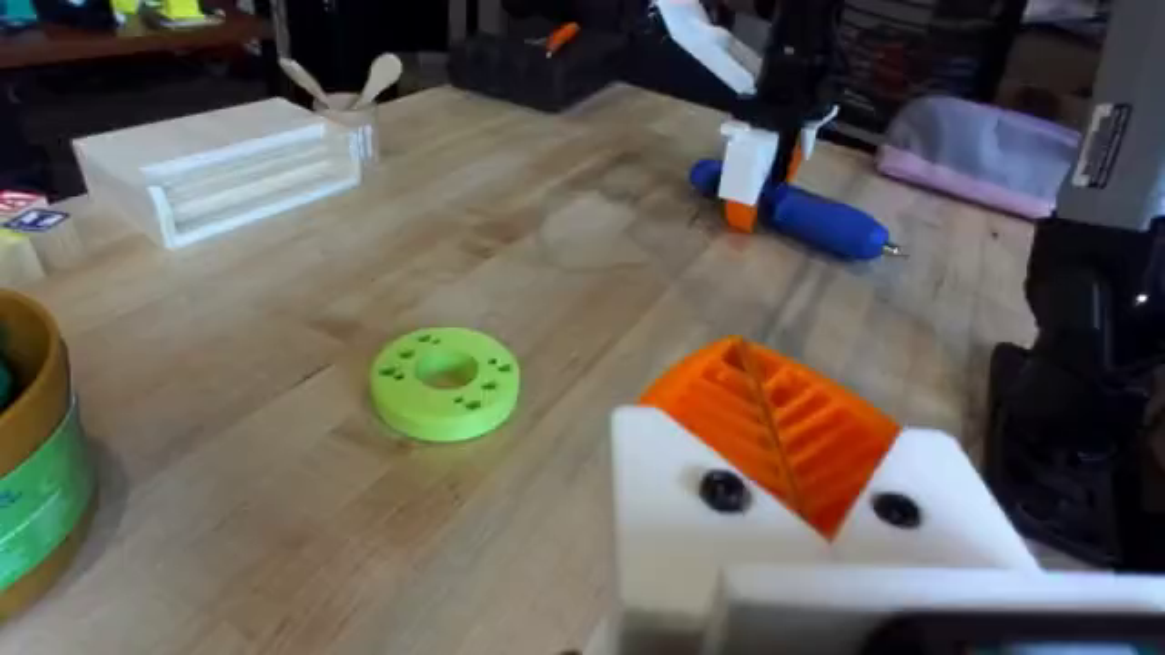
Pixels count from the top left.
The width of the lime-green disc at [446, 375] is 88 mm.
